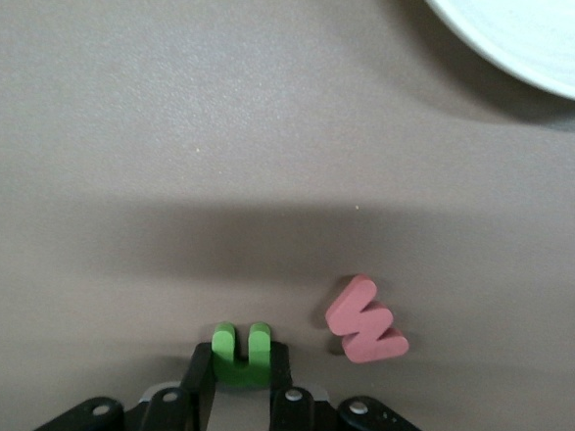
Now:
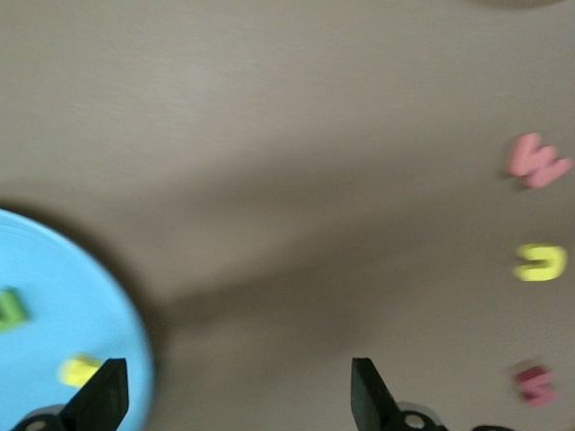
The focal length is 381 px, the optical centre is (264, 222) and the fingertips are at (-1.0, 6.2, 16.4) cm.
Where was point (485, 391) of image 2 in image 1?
out of view
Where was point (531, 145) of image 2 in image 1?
[363, 297]
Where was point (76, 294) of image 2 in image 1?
out of view
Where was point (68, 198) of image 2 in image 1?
out of view
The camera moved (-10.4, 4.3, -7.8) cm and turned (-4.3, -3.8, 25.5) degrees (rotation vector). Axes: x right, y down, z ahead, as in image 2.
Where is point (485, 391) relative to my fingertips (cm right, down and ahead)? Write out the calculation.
Same point in image 1: out of view, so can't triangulate
Depth by eye: about 26.7 cm
Right of the camera: about 15.7 cm
Down from the camera: about 12.0 cm
Offset = (right, down, depth) - fingertips = (15.7, 12.0, 26.7) - (-1.0, 6.2, 16.4) = (16.7, 5.8, 10.3) cm
Between the fingers? no
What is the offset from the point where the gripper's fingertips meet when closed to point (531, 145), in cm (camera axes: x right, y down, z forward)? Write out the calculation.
Same point in image 1: (363, 297)
Lens distortion: small
With the camera's turn undone = (363, 297) rotated by (4.3, 3.8, -25.5) degrees = (406, 214)
Shift in x = 406 - 531 = -125 px
Pixels from centre = 406 - 264 = 142 px
Depth = (focal length * move right - pixels from centre * move ahead) / shift = (381 * (-10.4) - 142 * (-7.8)) / (-125) = (-3962.4 - (-1107.6)) / (-125) = -2854.8 / (-125) = 22.8 cm
Right of the camera: about 16.2 cm
Down from the camera: about -4.7 cm
Offset = (right, down, depth) - fingertips = (16.2, -4.7, 22.8) - (-1.0, 6.2, 16.4) = (17.2, -10.9, 6.4) cm
Between the fingers? no
